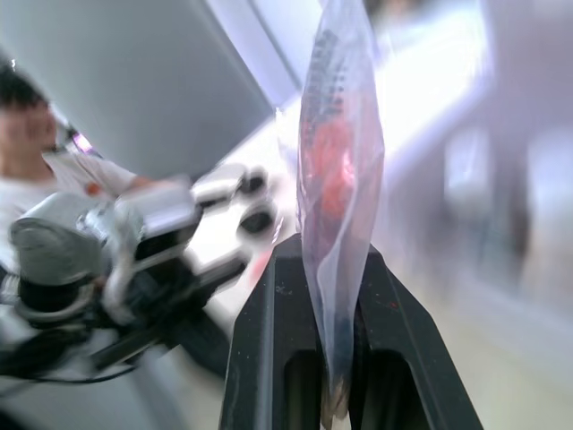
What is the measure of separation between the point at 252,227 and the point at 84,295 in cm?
23.7

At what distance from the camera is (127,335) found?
27.4cm

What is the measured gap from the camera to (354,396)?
0.202 feet

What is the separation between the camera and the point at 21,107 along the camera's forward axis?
85.7cm

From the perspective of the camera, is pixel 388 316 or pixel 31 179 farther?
pixel 31 179

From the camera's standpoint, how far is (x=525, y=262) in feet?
0.650

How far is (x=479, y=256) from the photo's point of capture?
0.213 m

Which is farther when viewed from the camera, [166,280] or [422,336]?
[166,280]

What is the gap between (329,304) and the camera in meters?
0.062

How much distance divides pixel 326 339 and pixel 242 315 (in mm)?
15

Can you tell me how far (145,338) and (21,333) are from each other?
12.3 cm

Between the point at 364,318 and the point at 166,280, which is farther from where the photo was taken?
the point at 166,280

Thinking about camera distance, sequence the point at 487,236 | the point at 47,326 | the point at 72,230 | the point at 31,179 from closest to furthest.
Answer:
the point at 487,236
the point at 72,230
the point at 47,326
the point at 31,179

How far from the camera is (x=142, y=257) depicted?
0.258m

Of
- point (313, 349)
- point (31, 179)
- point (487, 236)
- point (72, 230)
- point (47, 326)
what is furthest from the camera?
point (31, 179)

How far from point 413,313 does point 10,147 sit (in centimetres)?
110.5

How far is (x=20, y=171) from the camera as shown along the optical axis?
907 mm

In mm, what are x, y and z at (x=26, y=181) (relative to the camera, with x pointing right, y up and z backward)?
(-699, 81, -920)

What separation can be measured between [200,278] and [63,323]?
0.136m

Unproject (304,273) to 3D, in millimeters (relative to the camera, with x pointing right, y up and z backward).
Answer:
(3, -11, -66)

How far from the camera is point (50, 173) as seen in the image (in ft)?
3.150

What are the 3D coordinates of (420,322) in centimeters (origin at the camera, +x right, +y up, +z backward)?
(2.2, -1.9, -6.0)
